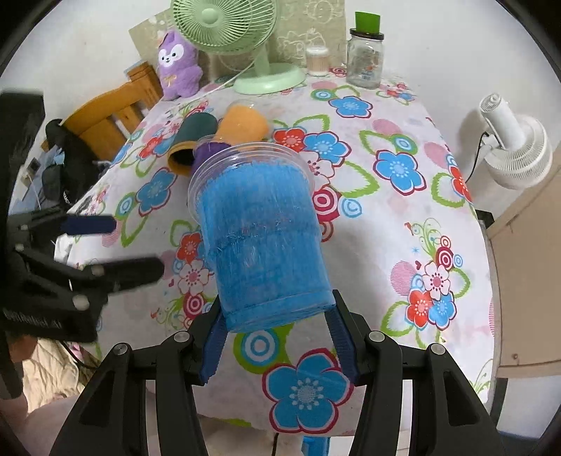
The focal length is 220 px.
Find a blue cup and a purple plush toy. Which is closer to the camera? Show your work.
Blue cup: pixel (250, 195), depth ~ 9.2 cm
Purple plush toy: pixel (180, 73), depth ~ 39.0 cm
Compare the depths: 9.2 < 39.0
Closer to the camera: blue cup
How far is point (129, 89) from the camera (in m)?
0.447
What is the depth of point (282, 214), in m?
0.091
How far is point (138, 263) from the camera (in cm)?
10.4
